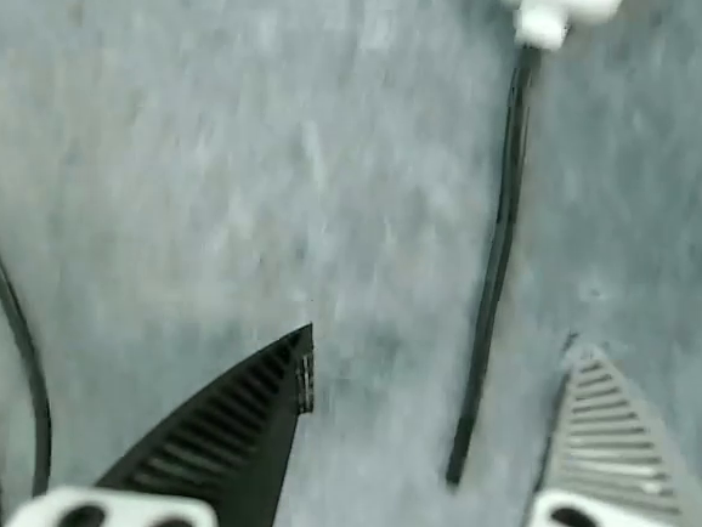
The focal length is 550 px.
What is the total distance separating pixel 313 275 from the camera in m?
0.17

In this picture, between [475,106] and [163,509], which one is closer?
[163,509]

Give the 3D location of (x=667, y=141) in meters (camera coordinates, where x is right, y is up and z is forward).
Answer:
(0.085, 0.033, 0.150)

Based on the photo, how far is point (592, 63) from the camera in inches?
5.80

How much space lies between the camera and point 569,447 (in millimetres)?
88

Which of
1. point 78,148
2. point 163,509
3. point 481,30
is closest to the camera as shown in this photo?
point 163,509

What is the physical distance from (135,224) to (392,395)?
0.325 ft

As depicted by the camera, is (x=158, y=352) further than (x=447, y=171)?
Yes

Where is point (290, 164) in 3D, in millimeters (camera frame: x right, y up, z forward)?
(-18, 29, 163)

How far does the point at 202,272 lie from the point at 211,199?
0.02m

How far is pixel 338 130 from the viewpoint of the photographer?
0.16 meters

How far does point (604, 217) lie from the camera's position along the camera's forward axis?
0.514ft

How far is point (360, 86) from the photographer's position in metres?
0.15

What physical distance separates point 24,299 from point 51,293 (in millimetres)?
11

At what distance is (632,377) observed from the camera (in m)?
0.17

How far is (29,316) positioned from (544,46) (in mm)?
183

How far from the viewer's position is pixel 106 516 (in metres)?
0.07

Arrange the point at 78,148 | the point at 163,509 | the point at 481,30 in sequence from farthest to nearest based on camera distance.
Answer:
the point at 78,148, the point at 481,30, the point at 163,509

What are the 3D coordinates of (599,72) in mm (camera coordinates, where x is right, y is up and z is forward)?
(65, 50, 148)

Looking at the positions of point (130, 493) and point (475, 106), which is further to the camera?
point (475, 106)

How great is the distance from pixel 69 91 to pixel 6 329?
0.09 metres

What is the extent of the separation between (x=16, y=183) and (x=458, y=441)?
166mm

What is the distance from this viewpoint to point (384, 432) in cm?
18.1
